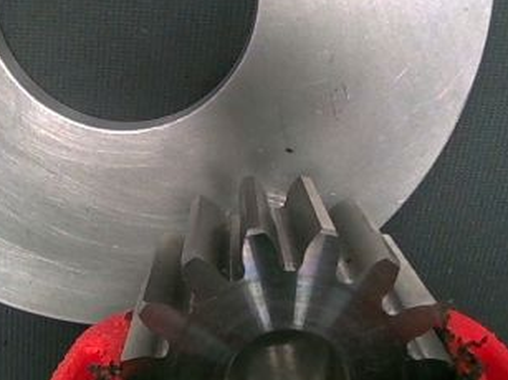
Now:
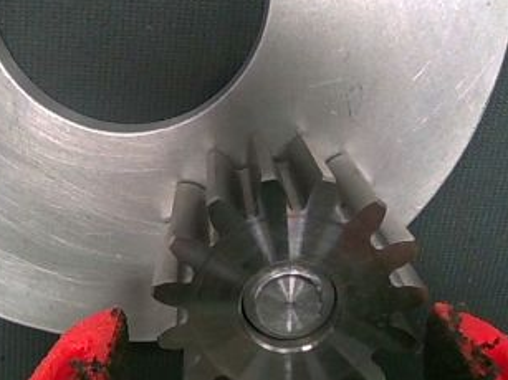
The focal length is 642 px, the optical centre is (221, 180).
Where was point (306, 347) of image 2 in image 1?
moved
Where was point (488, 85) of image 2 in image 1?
[466, 86]
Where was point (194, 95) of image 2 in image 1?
[187, 95]
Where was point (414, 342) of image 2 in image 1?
on the gripper
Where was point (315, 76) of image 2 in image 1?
[300, 78]
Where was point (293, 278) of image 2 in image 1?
moved
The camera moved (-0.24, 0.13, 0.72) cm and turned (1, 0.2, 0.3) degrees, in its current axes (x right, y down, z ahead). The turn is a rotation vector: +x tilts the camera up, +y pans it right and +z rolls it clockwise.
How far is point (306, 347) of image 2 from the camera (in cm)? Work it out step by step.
Same point in image 1: it moved, so can't triangulate
Depth by eye ≈ 9.7 cm
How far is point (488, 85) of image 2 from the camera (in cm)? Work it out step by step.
Same point in image 1: (466, 86)
Lens distortion: small
Corrected for the turn = (466, 86) rotated by (-1, -0.2, -0.3) degrees = (462, 96)
Shift in x = 462 - 488 = -26 px
Pixels from centre = 462 - 221 = 241 px
Depth = (focal length · move right - pixels from centre · move ahead) / shift = (642 · (-0.24) - 241 · 0.72) / (-26) = (-154.08 - 173.52) / (-26) = -327.6 / (-26) = 12.6 cm
